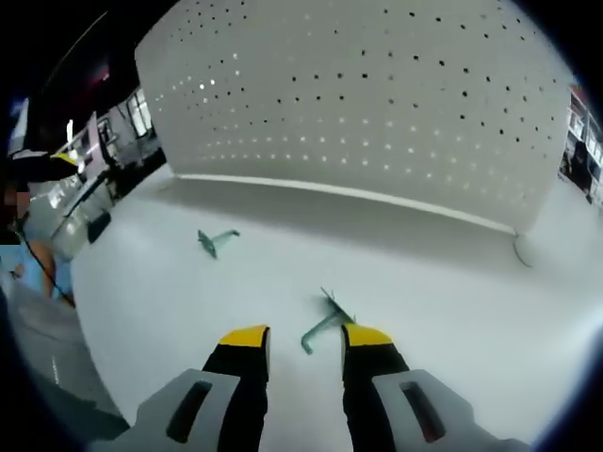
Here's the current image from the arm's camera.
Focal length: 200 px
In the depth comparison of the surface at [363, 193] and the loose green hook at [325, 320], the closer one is the loose green hook at [325, 320].
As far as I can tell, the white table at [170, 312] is 16.1 centimeters from the camera.
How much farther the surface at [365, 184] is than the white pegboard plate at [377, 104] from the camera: 7.7 centimeters.
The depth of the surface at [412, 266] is 16.9 centimeters.
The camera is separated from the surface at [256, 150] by 26.7 centimeters.
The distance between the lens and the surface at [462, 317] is 12.1 centimeters.
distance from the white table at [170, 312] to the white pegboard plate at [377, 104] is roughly 30.2 centimeters
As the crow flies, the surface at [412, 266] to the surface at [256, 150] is 25.0 centimeters.
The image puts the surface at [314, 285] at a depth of 17.1 centimeters.
